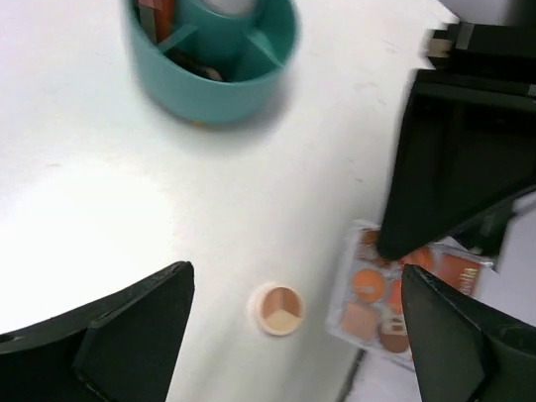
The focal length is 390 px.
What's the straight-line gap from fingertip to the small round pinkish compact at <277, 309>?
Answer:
9.2 in
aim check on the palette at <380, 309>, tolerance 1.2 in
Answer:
No
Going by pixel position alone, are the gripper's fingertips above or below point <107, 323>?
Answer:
Above
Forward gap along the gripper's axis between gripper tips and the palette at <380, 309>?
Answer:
0.5 in
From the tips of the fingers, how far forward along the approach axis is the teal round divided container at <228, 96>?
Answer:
8.6 in
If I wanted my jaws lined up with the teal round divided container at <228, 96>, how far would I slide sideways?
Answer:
2.6 in to the left
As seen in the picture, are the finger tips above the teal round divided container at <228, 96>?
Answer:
No
